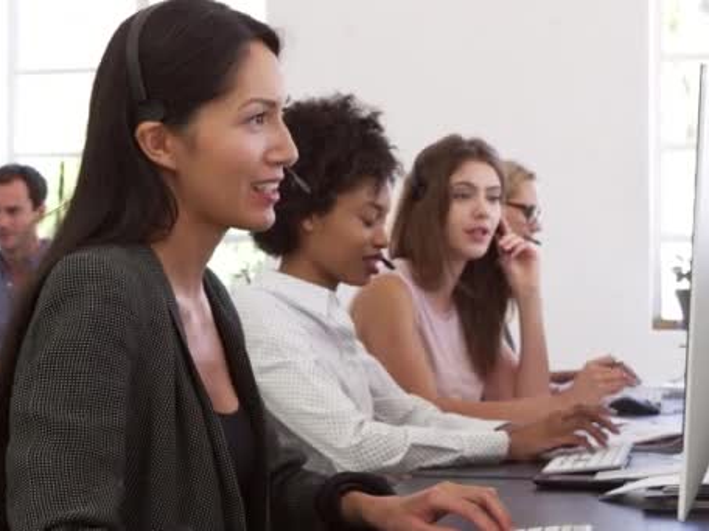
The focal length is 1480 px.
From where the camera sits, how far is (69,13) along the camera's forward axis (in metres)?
6.54

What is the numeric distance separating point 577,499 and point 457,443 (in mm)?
397

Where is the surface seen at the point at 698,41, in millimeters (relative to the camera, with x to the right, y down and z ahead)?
(1323, -863, 5731)

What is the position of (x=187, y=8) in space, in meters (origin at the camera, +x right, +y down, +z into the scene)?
(-0.18, -0.27, 1.55)

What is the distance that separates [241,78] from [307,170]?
0.93 meters

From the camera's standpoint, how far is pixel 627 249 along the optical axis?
5.52m

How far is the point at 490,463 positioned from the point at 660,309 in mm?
3491

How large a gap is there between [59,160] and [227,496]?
527cm

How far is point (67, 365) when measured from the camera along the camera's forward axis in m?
1.32

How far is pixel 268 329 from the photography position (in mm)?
2187

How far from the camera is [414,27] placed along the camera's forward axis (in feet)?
18.8

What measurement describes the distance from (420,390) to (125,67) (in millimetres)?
1614

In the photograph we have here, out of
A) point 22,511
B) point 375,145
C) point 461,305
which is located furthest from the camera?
point 461,305

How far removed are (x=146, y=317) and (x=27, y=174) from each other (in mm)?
4221

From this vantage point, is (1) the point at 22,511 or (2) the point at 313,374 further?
(2) the point at 313,374

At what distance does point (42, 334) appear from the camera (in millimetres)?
1351

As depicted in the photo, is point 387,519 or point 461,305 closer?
point 387,519

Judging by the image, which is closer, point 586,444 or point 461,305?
point 586,444

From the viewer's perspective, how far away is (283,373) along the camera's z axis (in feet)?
7.09

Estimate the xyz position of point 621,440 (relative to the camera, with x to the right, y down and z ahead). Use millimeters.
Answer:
(445, 292, 2484)

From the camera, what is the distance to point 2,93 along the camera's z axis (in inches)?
256

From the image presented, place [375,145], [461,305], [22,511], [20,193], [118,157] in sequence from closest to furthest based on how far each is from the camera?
1. [22,511]
2. [118,157]
3. [375,145]
4. [461,305]
5. [20,193]

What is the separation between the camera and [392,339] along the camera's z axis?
310 centimetres
